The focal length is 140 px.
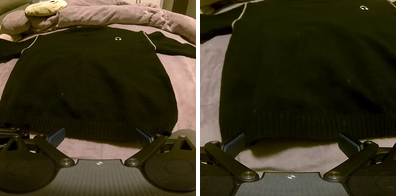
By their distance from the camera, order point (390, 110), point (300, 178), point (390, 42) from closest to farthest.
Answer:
point (300, 178)
point (390, 110)
point (390, 42)

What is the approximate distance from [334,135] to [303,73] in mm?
117

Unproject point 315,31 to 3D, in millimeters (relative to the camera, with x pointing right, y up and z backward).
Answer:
(43, 158, -318)

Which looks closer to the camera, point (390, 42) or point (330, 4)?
point (390, 42)

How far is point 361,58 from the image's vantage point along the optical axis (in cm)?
25.7

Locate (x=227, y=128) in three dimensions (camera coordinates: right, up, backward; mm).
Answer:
(-120, -52, -223)

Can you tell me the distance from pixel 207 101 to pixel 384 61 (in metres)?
0.384

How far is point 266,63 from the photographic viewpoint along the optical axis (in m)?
0.250

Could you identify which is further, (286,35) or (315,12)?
(315,12)

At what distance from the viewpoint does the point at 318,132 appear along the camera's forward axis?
21.3 centimetres

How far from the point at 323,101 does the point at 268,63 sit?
116 mm

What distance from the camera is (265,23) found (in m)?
0.366

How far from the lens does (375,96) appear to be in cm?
22.0

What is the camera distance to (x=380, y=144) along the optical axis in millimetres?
201

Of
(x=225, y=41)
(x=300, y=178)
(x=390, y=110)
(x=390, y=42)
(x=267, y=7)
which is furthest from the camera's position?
(x=267, y=7)

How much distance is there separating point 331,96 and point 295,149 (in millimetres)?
101

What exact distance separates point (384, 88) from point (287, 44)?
0.209 meters

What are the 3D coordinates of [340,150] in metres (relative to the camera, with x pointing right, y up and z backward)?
(0.066, -0.082, -0.211)

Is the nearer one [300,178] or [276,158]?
[300,178]

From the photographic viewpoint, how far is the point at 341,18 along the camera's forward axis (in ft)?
1.191

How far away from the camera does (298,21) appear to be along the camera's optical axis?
1.165 ft

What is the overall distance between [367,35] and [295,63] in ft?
0.583

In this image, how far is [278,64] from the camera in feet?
0.831
